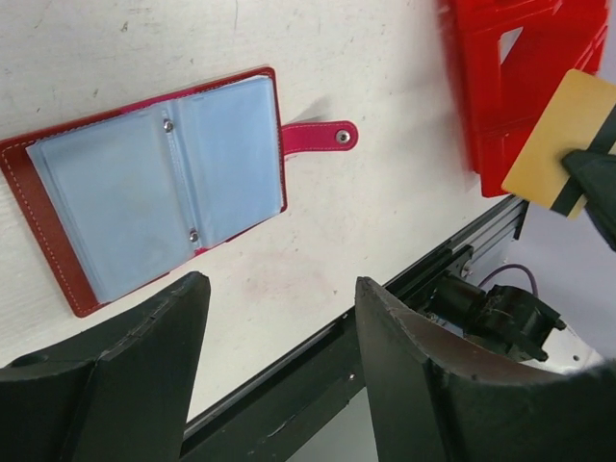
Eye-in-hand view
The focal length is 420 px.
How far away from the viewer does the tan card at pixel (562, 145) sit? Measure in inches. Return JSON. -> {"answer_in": 10.6}
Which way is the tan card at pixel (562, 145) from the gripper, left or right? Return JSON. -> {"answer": "right"}
